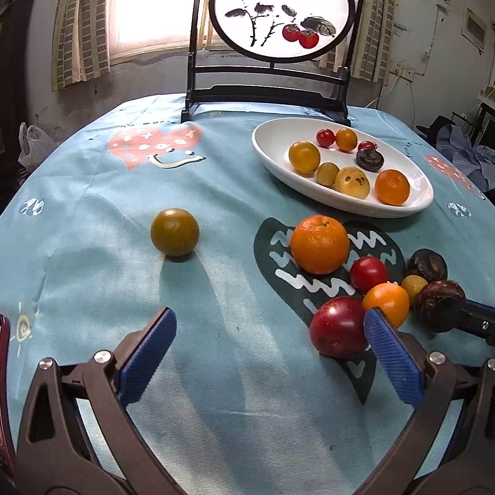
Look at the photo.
Query: What's nearer the camera in this picture, the small orange fruit seen at (318, 241) or the plate seen at (274, 136)?
Result: The small orange fruit.
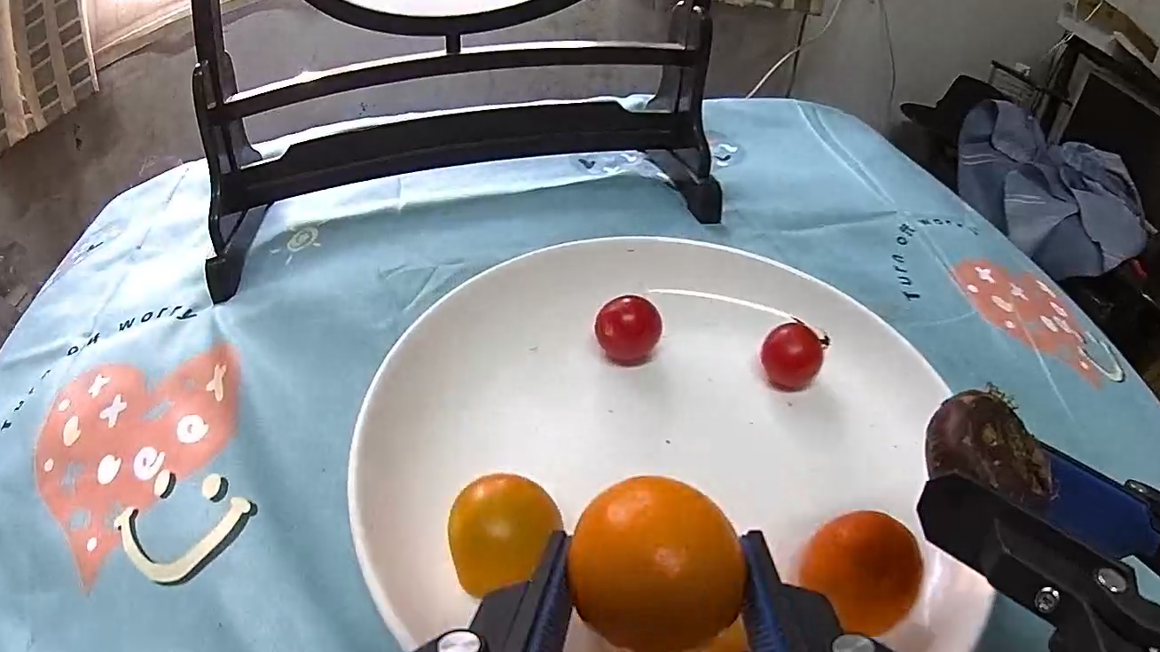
Query: What's nearer the camera in this picture, the yellow tomato seen at (503, 521) or the red tomato seen at (626, 324)?
Result: The yellow tomato.
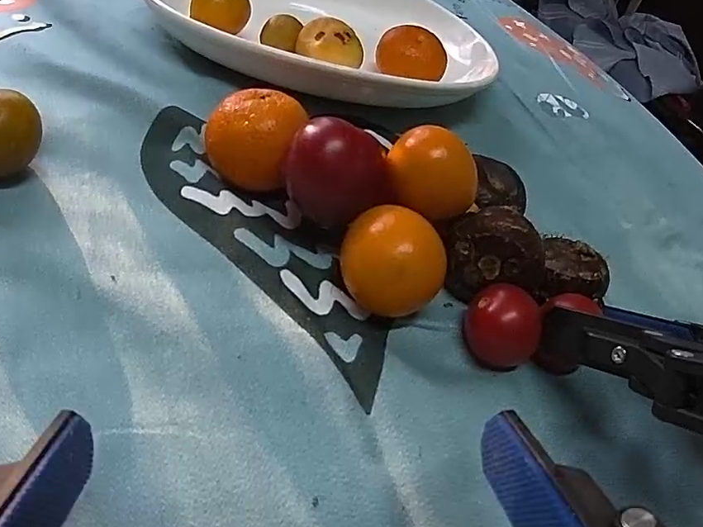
Query: What's nearer the camera in this picture, the orange seen at (392, 253) or the small yellow fruit seen at (328, 40)?
Result: The orange.
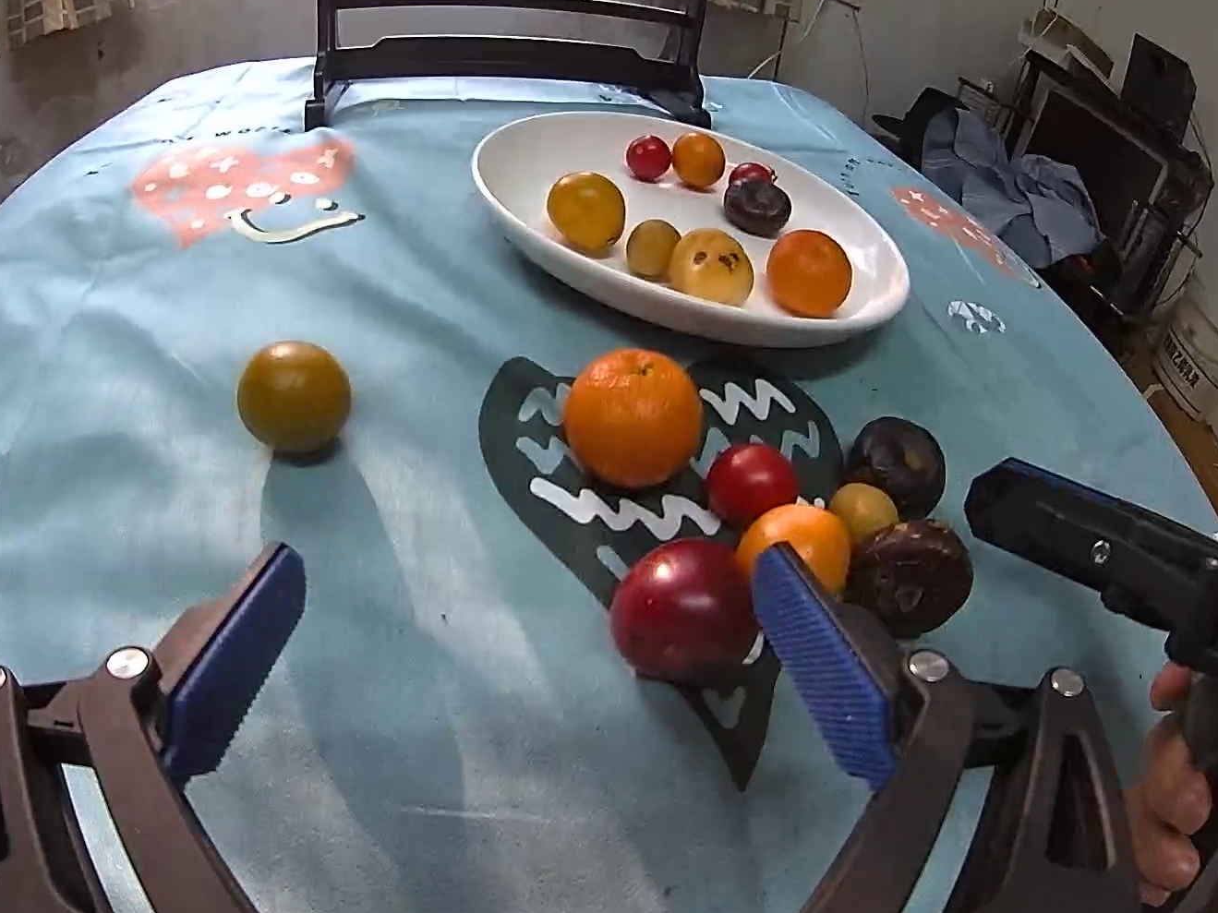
Query: What's nearer the camera in this picture, the small orange fruit seen at (631, 414) or the black stand seen at (667, 80)?
Result: The small orange fruit.
